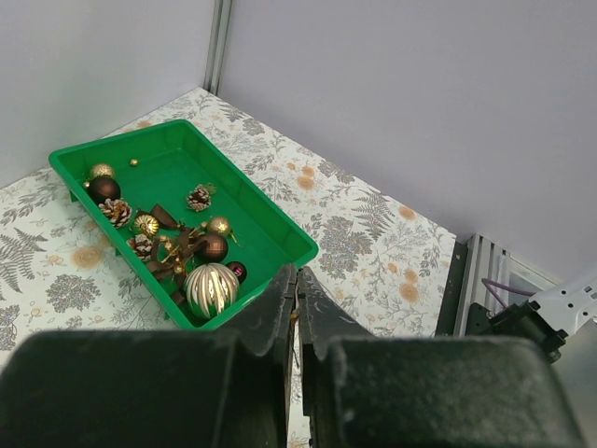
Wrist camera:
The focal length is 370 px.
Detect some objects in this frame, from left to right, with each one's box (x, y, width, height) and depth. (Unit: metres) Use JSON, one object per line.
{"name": "green plastic tray", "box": [49, 120, 269, 209], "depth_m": 0.678}
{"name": "brown ball ornament", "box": [87, 177, 34, 27], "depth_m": 0.551}
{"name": "gold ball ornament", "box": [90, 163, 25, 17], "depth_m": 0.584}
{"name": "pine cone", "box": [99, 199, 33, 30], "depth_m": 0.540}
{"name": "pine cone", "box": [127, 234, 26, 27], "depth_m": 0.516}
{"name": "gold ball ornament", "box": [132, 214, 28, 24], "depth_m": 0.551}
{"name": "brown ribbon", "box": [146, 227, 61, 77], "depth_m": 0.549}
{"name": "brown ribbon", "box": [150, 204, 33, 26], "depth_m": 0.586}
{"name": "gold ball ornament", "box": [185, 263, 55, 56], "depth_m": 0.471}
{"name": "pine cone", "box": [187, 184, 28, 28], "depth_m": 0.614}
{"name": "brown ball ornament", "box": [196, 233, 33, 30], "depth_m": 0.548}
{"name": "gold ball ornament", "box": [205, 217, 26, 21], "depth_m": 0.587}
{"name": "brown ball ornament", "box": [226, 261, 21, 23], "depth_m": 0.544}

